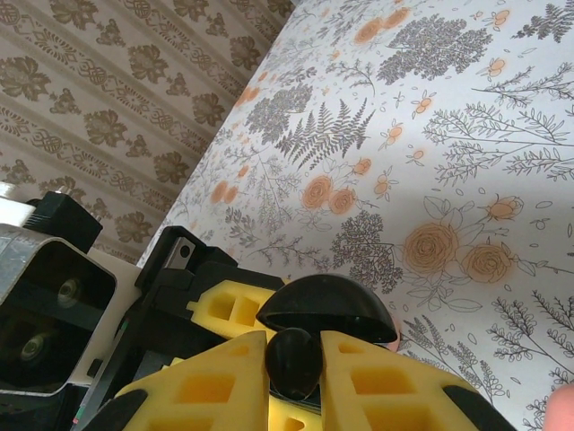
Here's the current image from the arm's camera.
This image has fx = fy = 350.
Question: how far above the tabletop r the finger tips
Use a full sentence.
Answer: The fingertips are 15.7 cm off the tabletop.

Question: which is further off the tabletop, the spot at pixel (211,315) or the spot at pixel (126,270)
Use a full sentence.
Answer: The one that's higher is the spot at pixel (126,270).

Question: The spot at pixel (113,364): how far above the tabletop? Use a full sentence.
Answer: Measured up from the tabletop, the spot at pixel (113,364) is at 16.9 cm.

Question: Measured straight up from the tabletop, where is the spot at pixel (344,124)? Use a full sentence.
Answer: The spot at pixel (344,124) is 0.0 cm above the tabletop.

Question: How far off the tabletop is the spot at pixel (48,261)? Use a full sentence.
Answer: The spot at pixel (48,261) is 21.1 cm above the tabletop.

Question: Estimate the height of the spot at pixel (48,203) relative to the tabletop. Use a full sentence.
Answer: The spot at pixel (48,203) is 21.7 cm above the tabletop.

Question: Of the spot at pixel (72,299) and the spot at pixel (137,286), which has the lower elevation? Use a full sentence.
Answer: The one that's lower is the spot at pixel (137,286).

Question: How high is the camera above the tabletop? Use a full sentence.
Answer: The camera is 22.9 cm above the tabletop.

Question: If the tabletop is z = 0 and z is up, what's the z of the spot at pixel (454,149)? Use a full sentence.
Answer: Measured up from the tabletop, the spot at pixel (454,149) is at 0.0 cm.

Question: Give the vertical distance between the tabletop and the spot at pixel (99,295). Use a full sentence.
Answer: The spot at pixel (99,295) is 18.9 cm above the tabletop.

